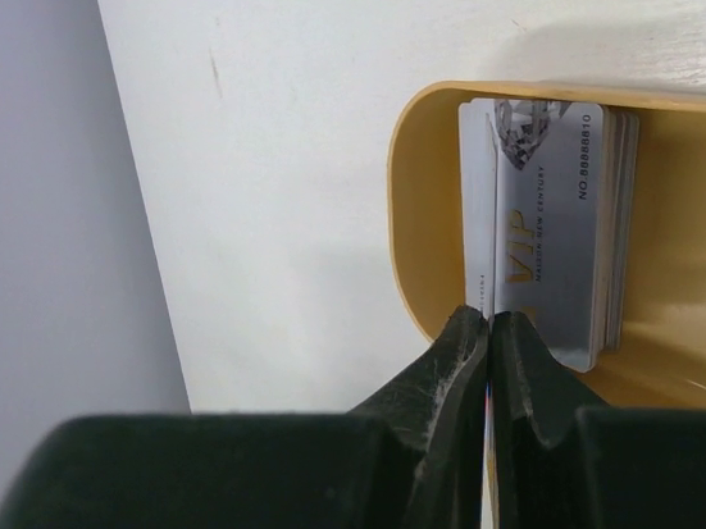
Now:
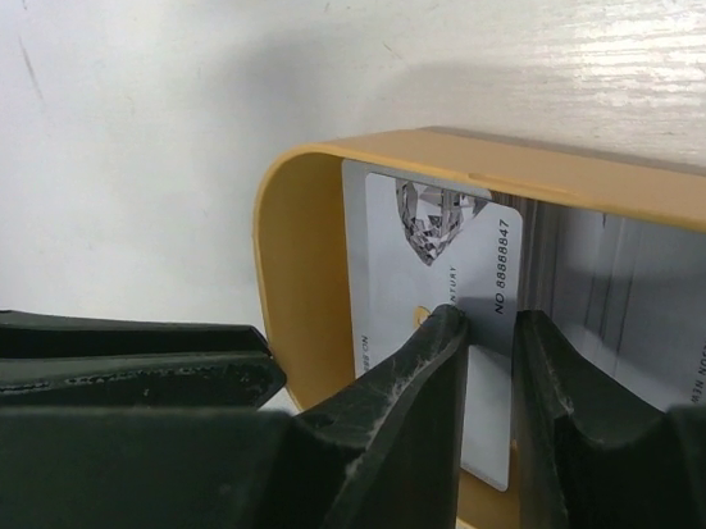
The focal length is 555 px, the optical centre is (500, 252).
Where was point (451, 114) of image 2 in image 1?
[567, 74]
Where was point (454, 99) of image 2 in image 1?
[570, 61]
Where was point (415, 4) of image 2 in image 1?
out of view
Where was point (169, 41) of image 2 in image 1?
[331, 37]
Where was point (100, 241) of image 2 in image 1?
[255, 216]
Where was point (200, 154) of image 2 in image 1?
[347, 131]
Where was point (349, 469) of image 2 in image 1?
on the gripper
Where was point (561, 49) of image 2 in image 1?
[666, 8]
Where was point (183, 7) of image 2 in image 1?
[345, 7]
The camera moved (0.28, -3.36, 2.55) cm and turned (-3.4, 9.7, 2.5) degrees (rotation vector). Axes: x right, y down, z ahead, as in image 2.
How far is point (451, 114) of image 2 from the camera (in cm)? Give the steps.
In image 1: (567, 74)
Lens distortion: small
With the camera's turn undone = (567, 74) rotated by (3.4, -9.7, -2.5) degrees = (464, 37)
Shift in y = 37 - 114 = -77 px
Pixels from centre = 37 - 252 = -215 px
Depth = (focal length * move down - pixels from centre * move ahead) / shift = (555 * (-3.36) - (-215) * 2.55) / (-77) = (-1864.8 - (-548.25)) / (-77) = -1316.55 / (-77) = 17.1 cm
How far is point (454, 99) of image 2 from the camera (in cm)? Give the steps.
In image 1: (570, 61)
Lens distortion: small
With the camera's turn undone = (570, 61) rotated by (3.4, -9.7, -2.5) degrees = (467, 24)
Shift in y = 24 - 99 = -75 px
Pixels from centre = 24 - 252 = -228 px
Depth = (focal length * move down - pixels from centre * move ahead) / shift = (555 * (-3.36) - (-228) * 2.55) / (-75) = (-1864.8 - (-581.4)) / (-75) = -1283.4 / (-75) = 17.1 cm
